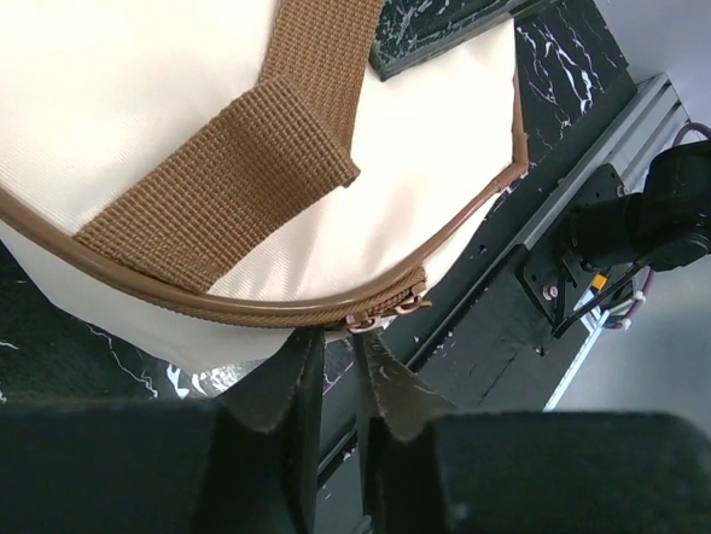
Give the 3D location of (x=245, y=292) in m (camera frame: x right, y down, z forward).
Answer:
(-0.024, 0.006, 0.103)

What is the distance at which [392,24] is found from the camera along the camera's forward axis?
12.6 centimetres

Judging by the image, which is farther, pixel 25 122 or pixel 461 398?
pixel 461 398

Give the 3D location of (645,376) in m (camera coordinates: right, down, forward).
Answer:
(0.309, 0.117, 0.502)

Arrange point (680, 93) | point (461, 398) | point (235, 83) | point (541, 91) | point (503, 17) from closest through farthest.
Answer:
point (235, 83) < point (503, 17) < point (461, 398) < point (541, 91) < point (680, 93)

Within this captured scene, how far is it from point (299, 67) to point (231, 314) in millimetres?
64

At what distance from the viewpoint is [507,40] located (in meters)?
0.141

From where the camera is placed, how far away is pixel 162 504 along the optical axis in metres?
0.035

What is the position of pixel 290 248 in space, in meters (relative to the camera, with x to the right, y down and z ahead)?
(-0.015, -0.004, 0.108)

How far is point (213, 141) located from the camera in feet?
0.305

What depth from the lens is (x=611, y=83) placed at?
557 millimetres

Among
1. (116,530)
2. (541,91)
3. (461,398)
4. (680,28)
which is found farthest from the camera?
(680,28)

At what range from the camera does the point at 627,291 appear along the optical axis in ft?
1.642

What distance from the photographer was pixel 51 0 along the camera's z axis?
3.66 inches

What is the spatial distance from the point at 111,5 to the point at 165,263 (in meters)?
0.057

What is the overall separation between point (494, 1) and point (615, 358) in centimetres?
45.1

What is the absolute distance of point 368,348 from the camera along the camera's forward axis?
0.114 meters

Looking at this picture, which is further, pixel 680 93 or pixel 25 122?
pixel 680 93

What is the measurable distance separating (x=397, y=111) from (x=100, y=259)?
8.2 centimetres

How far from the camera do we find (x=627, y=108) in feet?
1.891

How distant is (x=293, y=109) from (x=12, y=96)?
53mm

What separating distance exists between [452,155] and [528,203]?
1.195 ft

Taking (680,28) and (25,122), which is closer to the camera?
(25,122)
